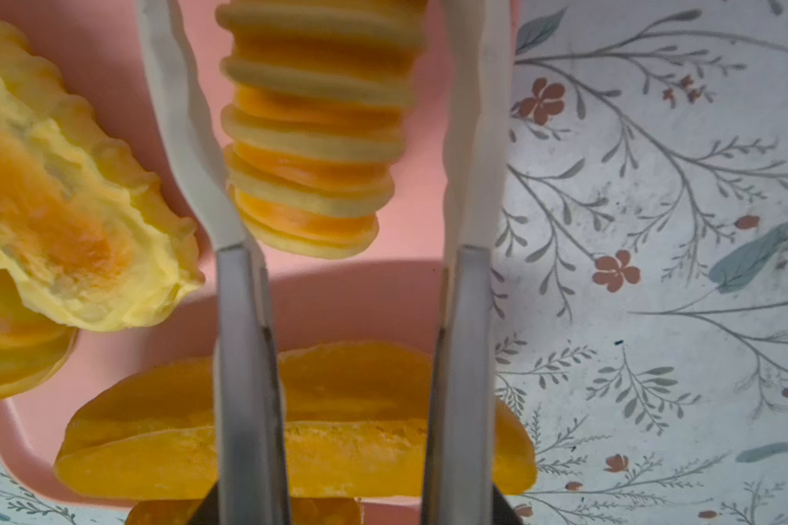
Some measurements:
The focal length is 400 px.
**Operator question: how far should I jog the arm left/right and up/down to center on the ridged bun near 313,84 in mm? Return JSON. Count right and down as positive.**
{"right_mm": -10, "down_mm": -75}

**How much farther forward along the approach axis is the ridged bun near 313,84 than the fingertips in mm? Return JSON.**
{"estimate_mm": 61}

